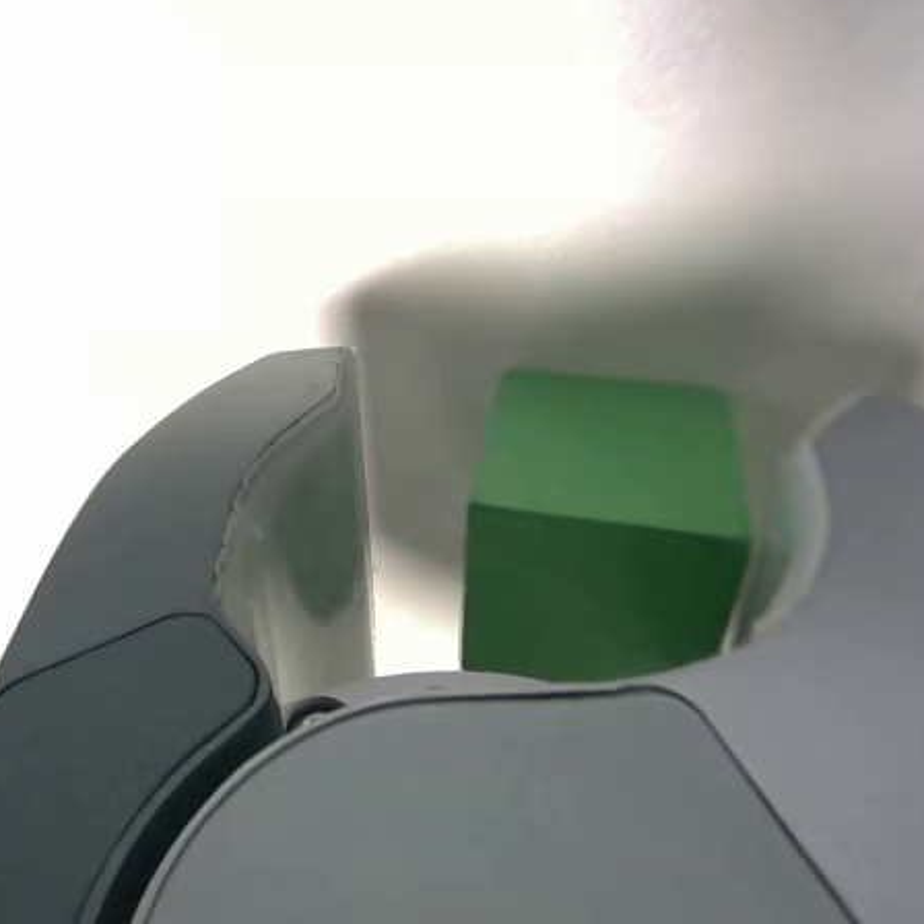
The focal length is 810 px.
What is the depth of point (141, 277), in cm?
15.9
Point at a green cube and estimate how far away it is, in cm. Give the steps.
Location: (607, 516)
Endpoints: (468, 518), (747, 545)
Apparent size = √((747 − 468)² + (545 − 518)²) = 280 px
Physical size ≈ 3.6 cm
Depth = focal length × physical size / apparent size = 810 × 3.6 / 280 = 10.4 cm
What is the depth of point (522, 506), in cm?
11.1
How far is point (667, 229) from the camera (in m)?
0.13
